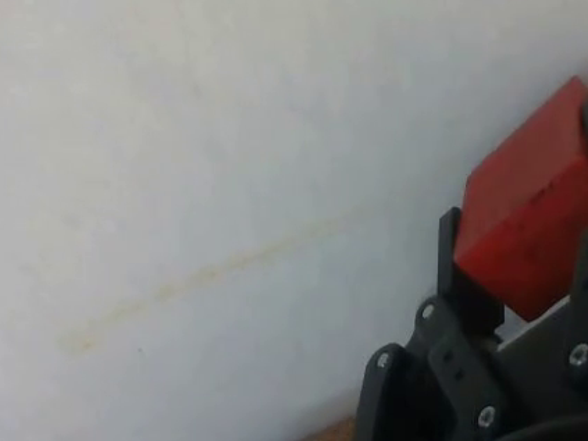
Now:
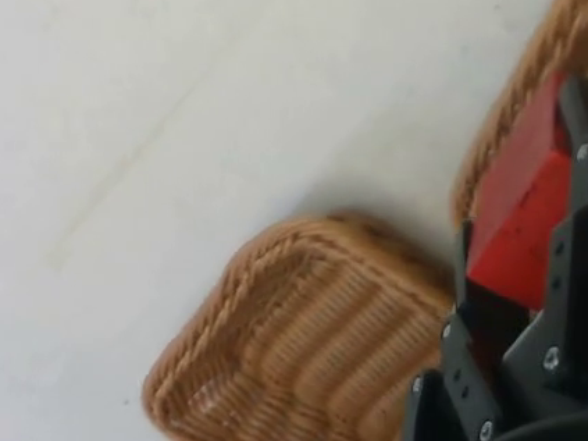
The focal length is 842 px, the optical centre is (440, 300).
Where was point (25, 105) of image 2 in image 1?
[104, 174]
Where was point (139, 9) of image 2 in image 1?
[318, 114]
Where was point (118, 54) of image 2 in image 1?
[264, 154]
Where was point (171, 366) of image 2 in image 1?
out of view
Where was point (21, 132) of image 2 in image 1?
[84, 201]
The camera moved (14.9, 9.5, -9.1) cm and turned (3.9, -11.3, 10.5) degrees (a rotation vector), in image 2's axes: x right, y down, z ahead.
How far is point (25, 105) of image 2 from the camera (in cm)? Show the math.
Match in image 1: (104, 174)
Lens distortion: small
Corrected for the turn = (104, 174) rotated by (-3.9, 11.3, -10.5) degrees = (274, 282)
Parallax in x = 274 - 25 = 249 px
Pixels from centre = 274 - 440 = -166 px
Depth = (focal length * move right - pixels from centre * move ahead) / parallax = (842 * 14.9 - (-166) * (-9.1)) / 249 = (12545.8 - 1510.6) / 249 = 11035.2 / 249 = 44.3 cm
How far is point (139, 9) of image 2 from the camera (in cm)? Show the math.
Match in image 1: (318, 114)
Lens distortion: small
Corrected for the turn = (318, 114) rotated by (-3.9, 11.3, -10.5) degrees = (459, 185)
Parallax in x = 459 - 139 = 320 px
Pixels from centre = 459 - 440 = 19 px
Depth = (focal length * move right - pixels from centre * move ahead) / parallax = (842 * 14.9 - 19 * (-9.1)) / 320 = (12545.8 - (-172.9)) / 320 = 12718.7 / 320 = 39.7 cm
